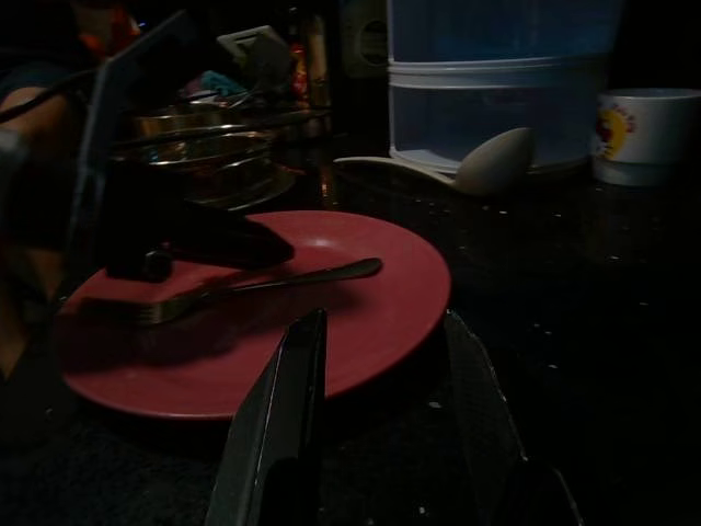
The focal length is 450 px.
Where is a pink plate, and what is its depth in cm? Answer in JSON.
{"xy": [191, 367], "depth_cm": 21.9}
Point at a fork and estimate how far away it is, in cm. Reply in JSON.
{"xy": [145, 315], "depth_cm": 26.0}
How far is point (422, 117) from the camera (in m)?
0.53
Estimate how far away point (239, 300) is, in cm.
27.4
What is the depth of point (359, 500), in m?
0.15
